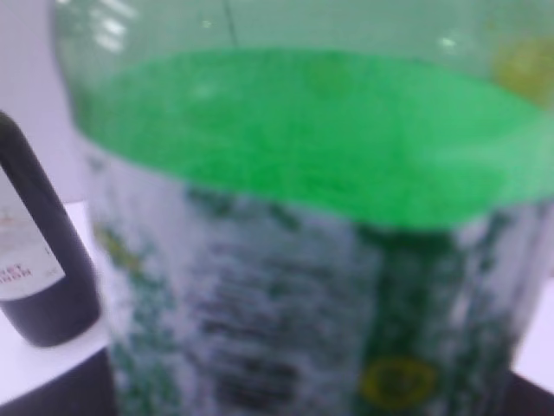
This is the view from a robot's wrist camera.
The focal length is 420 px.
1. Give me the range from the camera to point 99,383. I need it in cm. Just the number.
7.0
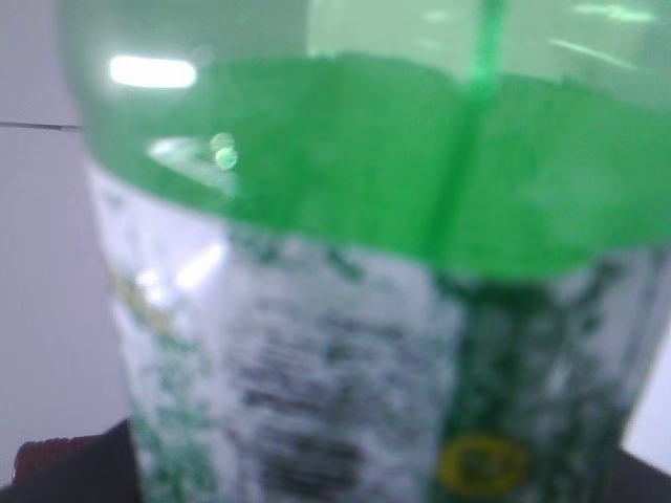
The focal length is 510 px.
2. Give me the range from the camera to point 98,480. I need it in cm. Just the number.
6.4
